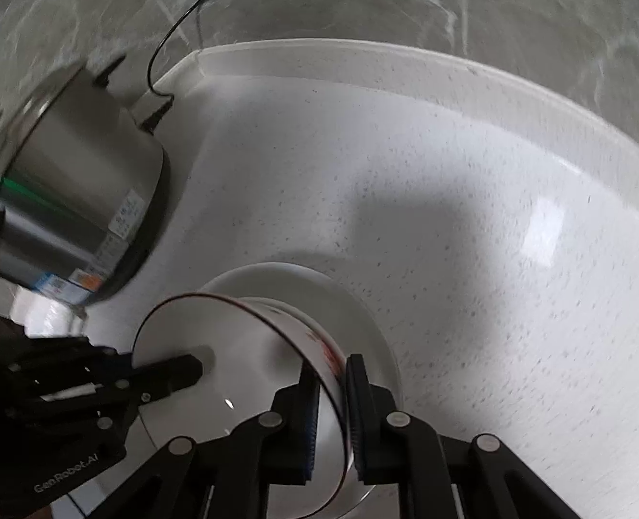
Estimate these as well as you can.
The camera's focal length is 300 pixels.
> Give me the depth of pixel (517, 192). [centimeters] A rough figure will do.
around 20 cm
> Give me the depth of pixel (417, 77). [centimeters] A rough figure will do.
around 24 cm
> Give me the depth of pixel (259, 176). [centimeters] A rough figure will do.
around 29 cm
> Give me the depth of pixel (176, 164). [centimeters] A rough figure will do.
around 35 cm
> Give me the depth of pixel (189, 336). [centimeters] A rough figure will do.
around 15 cm
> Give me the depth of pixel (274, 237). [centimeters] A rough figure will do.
around 25 cm
